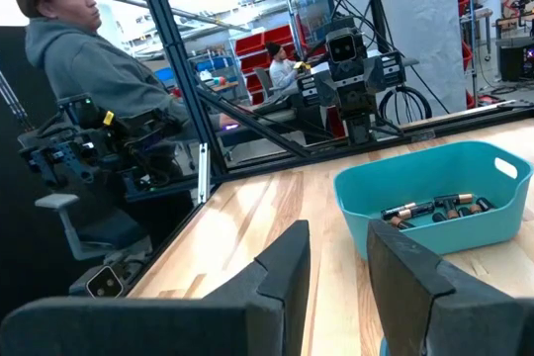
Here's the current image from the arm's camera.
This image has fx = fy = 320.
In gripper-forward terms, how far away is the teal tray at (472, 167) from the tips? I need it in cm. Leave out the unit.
31.4
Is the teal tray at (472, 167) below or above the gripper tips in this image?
above
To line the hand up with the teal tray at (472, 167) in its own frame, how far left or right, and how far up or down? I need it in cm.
right by 20.9 and down by 7.6
